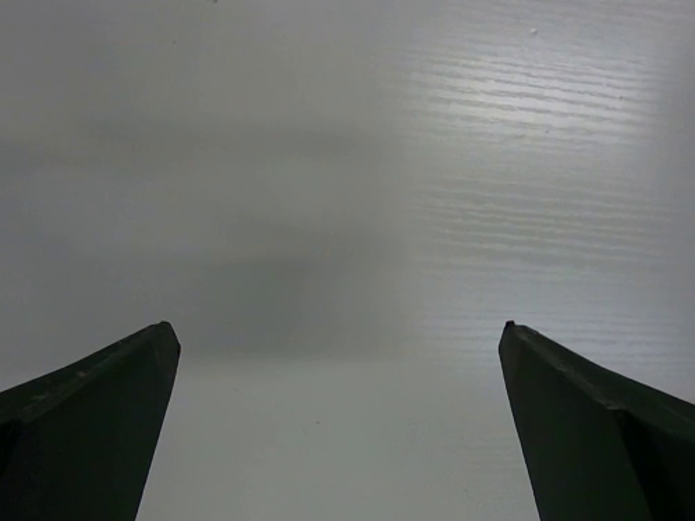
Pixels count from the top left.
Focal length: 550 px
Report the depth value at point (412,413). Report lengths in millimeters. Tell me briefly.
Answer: From where the picture was taken, point (412,413) is about 254 millimeters away.
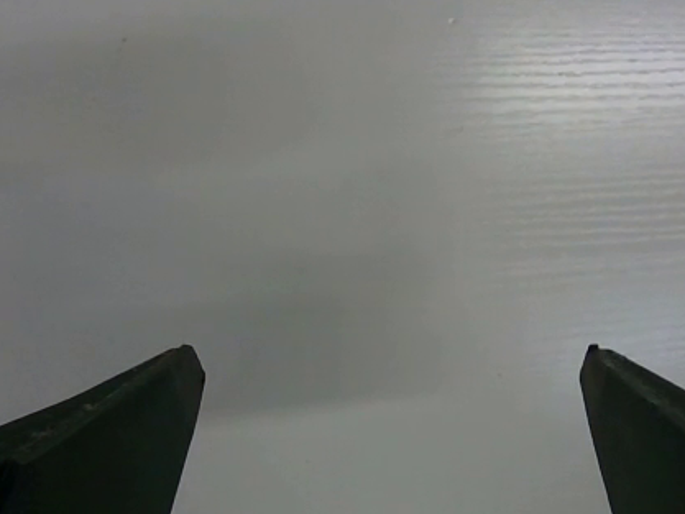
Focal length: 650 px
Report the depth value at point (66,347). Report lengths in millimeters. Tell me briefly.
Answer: From where the picture was taken, point (66,347) is about 272 millimeters away.
